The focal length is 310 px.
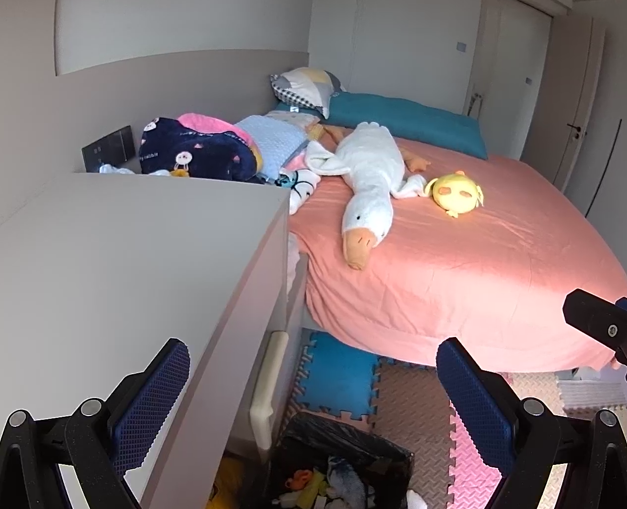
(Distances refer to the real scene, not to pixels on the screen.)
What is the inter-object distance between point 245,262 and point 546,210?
5.142 feet

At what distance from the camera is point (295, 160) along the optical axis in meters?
1.019

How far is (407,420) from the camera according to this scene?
861 mm

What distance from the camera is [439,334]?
0.907 metres

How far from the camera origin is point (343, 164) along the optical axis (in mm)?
1053

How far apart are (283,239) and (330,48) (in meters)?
2.671

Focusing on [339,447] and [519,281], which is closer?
[339,447]

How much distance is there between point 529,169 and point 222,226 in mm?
2282

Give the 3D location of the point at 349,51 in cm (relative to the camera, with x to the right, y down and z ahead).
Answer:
(32.4, -186.6, 235.2)

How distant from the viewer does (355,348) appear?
1.104m

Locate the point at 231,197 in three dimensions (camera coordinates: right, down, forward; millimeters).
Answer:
(-112, -78, 404)

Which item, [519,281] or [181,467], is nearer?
[181,467]

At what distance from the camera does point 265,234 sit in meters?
0.347

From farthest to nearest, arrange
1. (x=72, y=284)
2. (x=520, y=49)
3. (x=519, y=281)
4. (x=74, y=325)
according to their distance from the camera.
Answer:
(x=520, y=49) → (x=519, y=281) → (x=72, y=284) → (x=74, y=325)

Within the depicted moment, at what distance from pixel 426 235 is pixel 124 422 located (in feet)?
3.047

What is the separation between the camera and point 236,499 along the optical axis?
1.945 feet

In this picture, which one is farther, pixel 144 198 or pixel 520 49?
pixel 520 49

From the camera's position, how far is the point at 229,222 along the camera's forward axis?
0.355 metres

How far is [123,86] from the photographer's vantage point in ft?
1.839

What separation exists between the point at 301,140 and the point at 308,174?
0.710 ft

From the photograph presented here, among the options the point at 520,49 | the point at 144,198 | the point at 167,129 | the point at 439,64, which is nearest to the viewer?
the point at 144,198

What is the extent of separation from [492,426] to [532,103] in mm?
4785

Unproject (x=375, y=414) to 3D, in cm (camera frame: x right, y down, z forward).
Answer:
(20.2, 51.8, 88.4)
